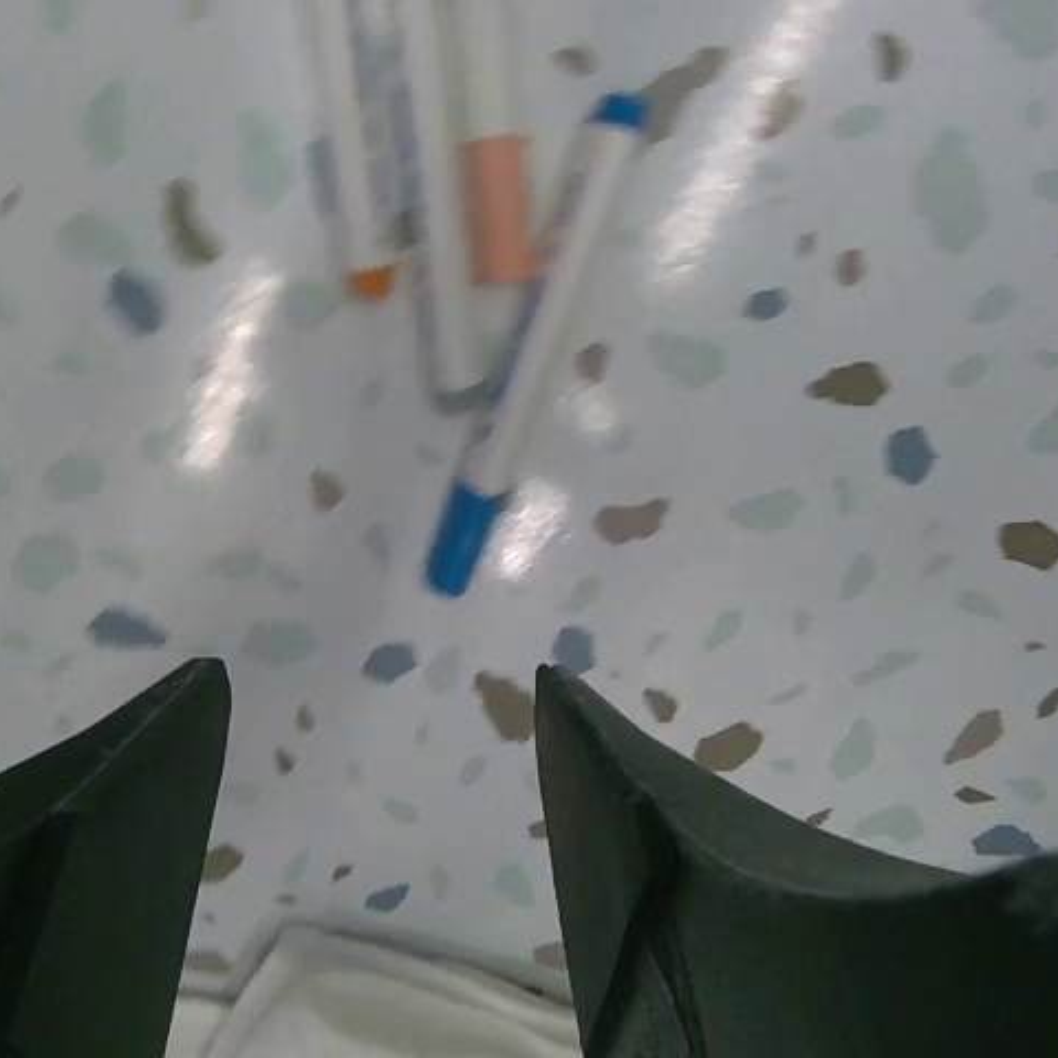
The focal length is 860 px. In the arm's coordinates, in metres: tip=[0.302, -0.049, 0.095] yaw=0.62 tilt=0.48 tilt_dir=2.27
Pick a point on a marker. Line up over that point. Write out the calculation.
Marker: at (611, 137)
Where the gripper would land: (404, 517)
Offset right in the image ≈ 0.045 m
Offset up in the image ≈ 0.091 m
Image right, in the arm's axes = (cos(yaw), sin(yaw)) = (cos(0.62), sin(0.62)) = (0.814, 0.581)
Image up, in the arm's axes = (-sin(yaw), cos(yaw)) = (-0.581, 0.814)
Move = offset right × image right + offset up × image up = 0.045 × (0.814, 0.581) + 0.091 × (-0.581, 0.814) = (-0.016, 0.100) m
New position = tip + move = (0.302, -0.049) + (-0.016, 0.100) = (0.286, 0.051) m
Distance to move = √((-0.016)² + 0.100²) = 0.101 m
Lined up to begin with (within 0.02 m)? 0.101 ≥ 0.02, so no
